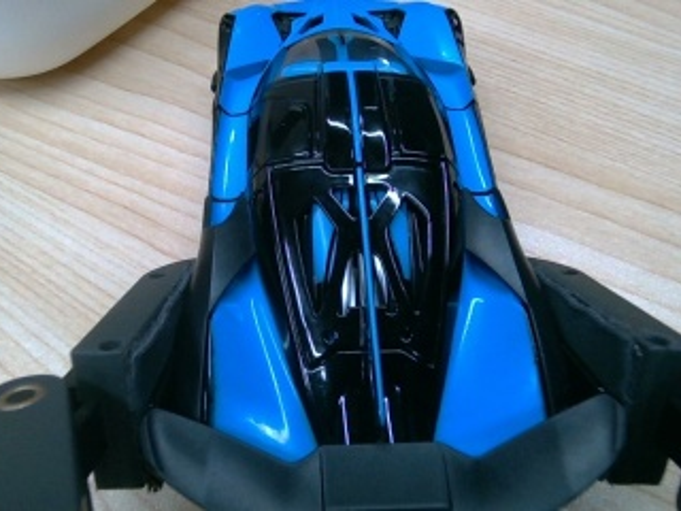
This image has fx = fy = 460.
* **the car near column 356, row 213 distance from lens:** 78 mm
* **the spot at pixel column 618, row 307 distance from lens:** 73 mm
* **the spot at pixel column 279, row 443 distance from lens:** 64 mm
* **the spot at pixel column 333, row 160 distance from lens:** 82 mm
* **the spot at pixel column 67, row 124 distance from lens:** 138 mm
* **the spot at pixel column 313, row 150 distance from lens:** 83 mm
